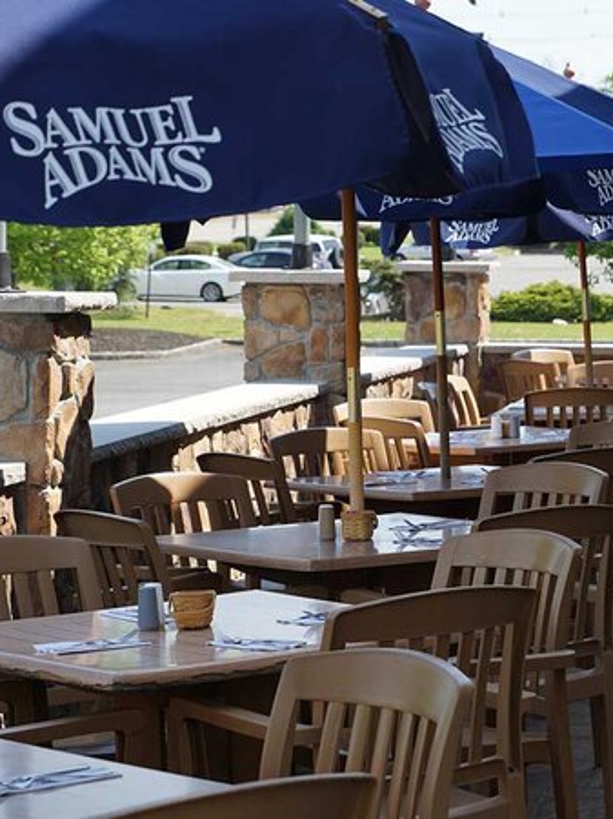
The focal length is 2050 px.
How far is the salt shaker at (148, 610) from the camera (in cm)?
503.1
